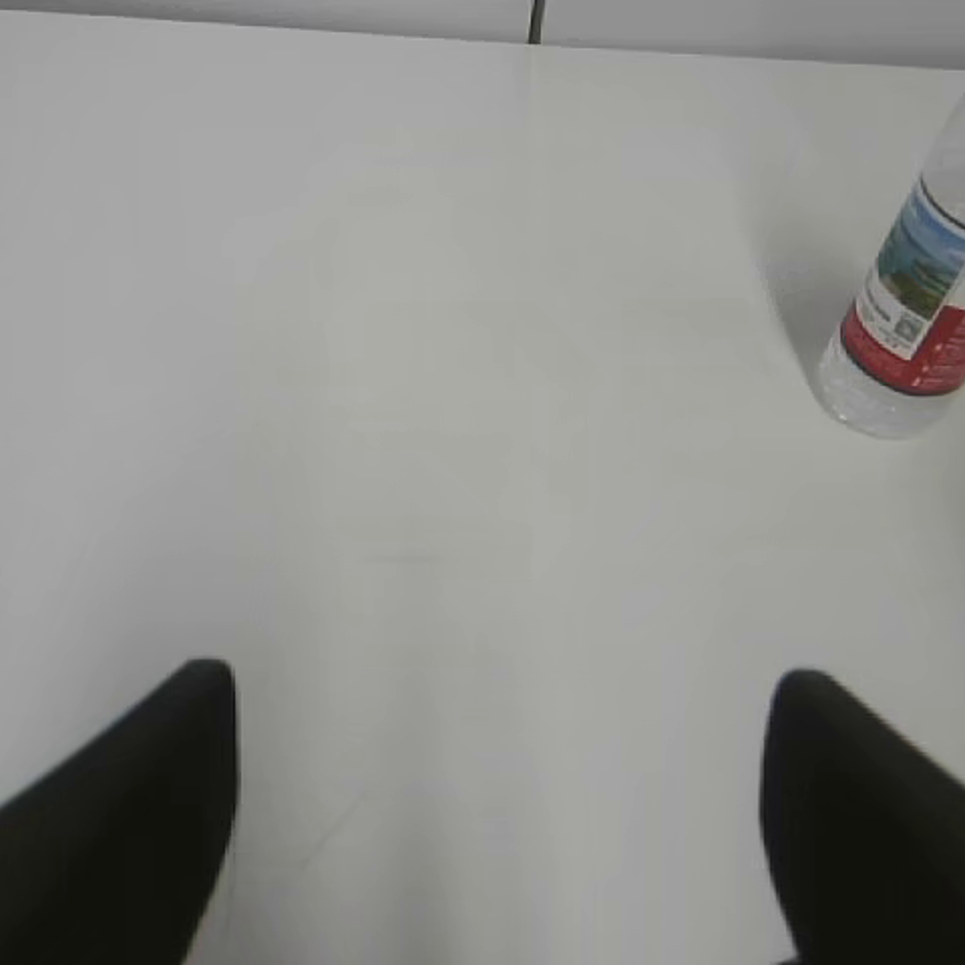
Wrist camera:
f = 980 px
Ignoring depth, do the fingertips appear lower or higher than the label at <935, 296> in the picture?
In the picture, the fingertips appear lower than the label at <935, 296>.
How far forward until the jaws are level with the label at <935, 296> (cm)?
29.5 centimetres along the approach axis.
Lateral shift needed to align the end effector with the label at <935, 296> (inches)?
Something like 6.7 inches right.
